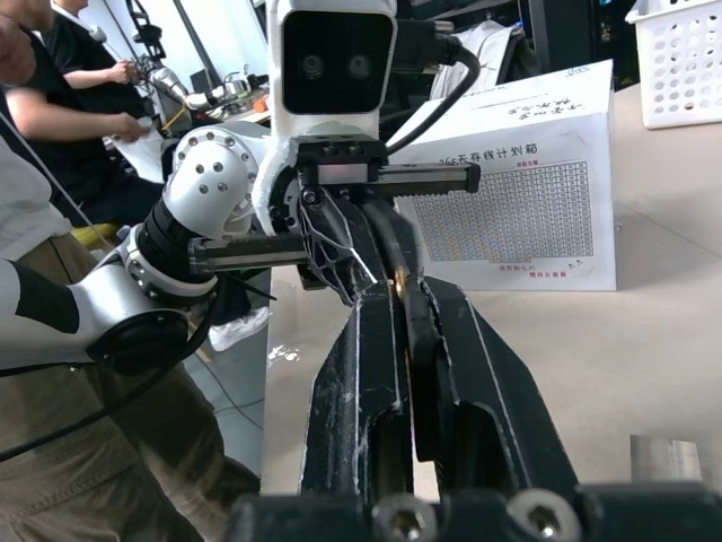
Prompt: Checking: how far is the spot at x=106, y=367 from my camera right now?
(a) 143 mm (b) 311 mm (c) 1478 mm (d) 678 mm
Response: b

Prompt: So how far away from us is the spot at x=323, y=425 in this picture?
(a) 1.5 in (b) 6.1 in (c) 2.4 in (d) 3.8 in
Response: c

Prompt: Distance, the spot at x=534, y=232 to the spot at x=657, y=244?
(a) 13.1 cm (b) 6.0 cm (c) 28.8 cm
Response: a

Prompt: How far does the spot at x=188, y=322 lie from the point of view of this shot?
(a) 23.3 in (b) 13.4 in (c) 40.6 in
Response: b

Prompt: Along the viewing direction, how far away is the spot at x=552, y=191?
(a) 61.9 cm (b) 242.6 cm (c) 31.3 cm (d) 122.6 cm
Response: c

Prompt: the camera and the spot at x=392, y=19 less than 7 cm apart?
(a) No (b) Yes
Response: a

